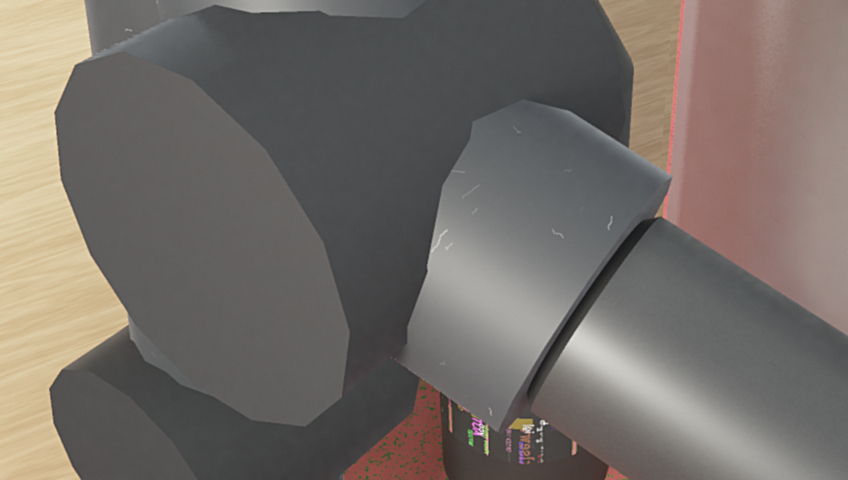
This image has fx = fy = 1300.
The range from the camera to the spot at pixel (125, 219) is 30.2 cm.
Of the spot at pixel (146, 32) and the spot at pixel (677, 150), the shallower in depth is the spot at pixel (146, 32).
The distance from the camera to the spot at pixel (689, 79) is 131.9 cm.
The estimated distance from the spot at pixel (461, 18) to the spot at pixel (677, 150) is 113.5 cm.
The camera sees the spot at pixel (292, 431) at a depth of 45.4 cm.
The range from the camera to the spot at pixel (591, 477) is 65.2 cm.
